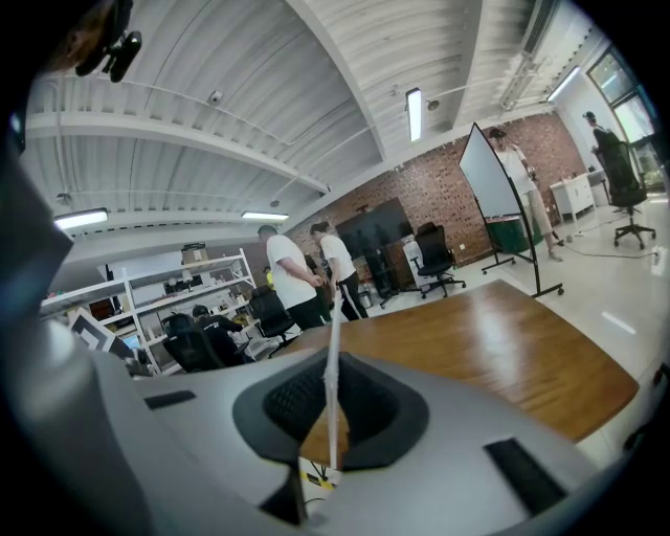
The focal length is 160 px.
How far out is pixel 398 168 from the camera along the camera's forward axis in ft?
9.713

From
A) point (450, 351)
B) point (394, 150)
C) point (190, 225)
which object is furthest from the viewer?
point (394, 150)

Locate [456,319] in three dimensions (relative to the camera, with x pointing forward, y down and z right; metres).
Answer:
(0.408, 0.167, 0.379)

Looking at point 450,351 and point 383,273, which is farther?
point 383,273

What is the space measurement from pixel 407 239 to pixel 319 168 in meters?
2.263

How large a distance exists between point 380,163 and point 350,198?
3.407 ft

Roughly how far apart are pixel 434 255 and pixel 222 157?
3.434 m

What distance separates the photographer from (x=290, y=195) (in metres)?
3.448

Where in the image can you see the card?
[332, 382]

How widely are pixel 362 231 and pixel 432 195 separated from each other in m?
1.731

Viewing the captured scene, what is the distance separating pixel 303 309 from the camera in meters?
1.283

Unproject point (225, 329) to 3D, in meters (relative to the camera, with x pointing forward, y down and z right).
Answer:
(1.378, 0.648, -1.118)

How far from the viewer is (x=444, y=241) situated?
217.8 cm

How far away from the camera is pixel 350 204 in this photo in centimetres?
352.6

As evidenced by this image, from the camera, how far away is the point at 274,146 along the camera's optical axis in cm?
188.5

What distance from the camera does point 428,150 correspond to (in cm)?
261.2

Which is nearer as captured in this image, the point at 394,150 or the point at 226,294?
the point at 394,150

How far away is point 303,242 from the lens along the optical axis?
4.202 meters
